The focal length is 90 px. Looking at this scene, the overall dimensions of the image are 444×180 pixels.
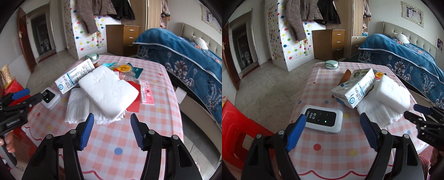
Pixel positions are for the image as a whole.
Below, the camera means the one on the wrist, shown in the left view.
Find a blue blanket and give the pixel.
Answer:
(187,61)

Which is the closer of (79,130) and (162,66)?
(79,130)

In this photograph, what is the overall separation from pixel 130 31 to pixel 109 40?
45.9 cm

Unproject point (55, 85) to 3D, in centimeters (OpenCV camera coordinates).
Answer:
(-20.4, -3.2, 26.2)

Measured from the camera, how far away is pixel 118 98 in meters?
0.138

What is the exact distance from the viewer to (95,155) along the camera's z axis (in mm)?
122

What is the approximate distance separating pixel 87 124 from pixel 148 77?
264 millimetres

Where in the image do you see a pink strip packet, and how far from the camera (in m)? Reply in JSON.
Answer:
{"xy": [146, 92], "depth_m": 0.226}

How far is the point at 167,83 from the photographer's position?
0.259m

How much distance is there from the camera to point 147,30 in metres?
0.376

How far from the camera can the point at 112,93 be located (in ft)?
0.468

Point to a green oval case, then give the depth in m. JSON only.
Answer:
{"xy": [92, 56], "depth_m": 0.364}

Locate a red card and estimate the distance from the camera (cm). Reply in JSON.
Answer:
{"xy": [135, 105], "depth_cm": 16.9}

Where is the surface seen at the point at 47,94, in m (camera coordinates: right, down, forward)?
(-0.198, 0.001, 0.206)

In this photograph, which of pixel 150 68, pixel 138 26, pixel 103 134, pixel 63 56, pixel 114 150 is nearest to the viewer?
pixel 114 150

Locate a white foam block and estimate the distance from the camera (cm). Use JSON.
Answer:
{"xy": [108, 91], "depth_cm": 14.5}

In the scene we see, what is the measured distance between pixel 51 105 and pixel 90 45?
1.415 meters

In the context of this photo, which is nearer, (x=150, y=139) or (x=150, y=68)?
(x=150, y=139)

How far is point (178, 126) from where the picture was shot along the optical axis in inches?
6.03

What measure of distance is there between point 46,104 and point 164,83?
375 mm

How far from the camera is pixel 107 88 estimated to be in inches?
5.84

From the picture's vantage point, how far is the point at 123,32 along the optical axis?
1.031m

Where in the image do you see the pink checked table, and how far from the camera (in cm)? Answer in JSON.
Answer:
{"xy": [111, 138], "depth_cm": 14.6}
